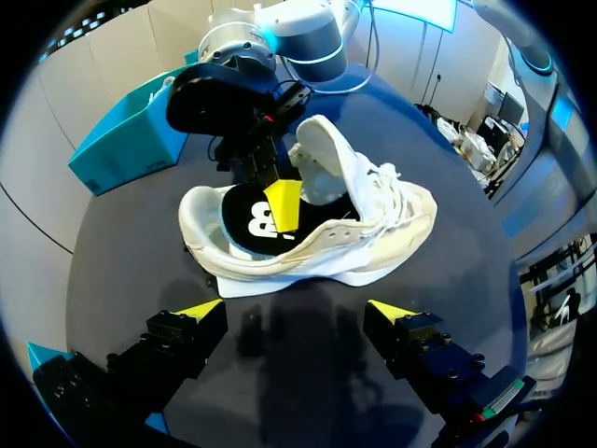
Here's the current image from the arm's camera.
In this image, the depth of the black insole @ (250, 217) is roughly 0.151 m.
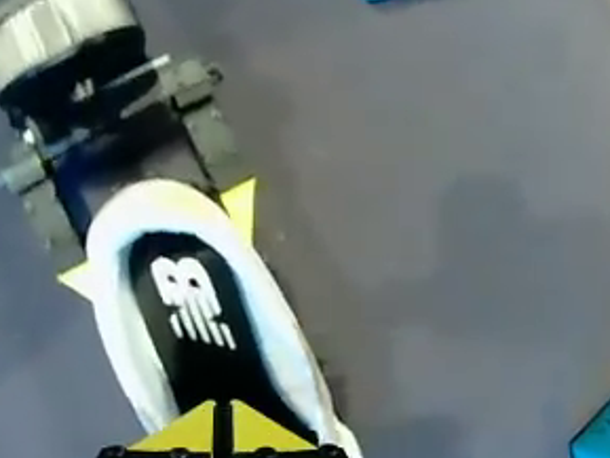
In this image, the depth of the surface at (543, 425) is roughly 0.311 m.
